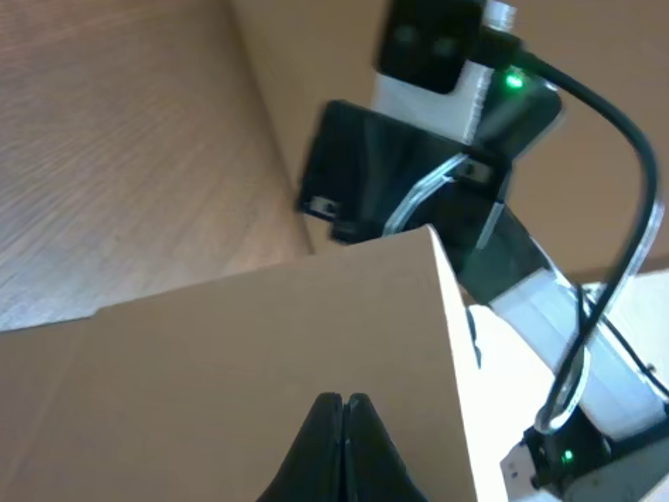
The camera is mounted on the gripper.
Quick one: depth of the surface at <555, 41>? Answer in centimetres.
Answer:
71.1 cm.
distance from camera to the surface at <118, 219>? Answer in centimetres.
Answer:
35.9 cm.
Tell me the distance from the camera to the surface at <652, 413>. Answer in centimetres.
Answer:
35.6 cm.
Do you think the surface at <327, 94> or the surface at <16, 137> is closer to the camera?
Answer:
The surface at <16, 137>.
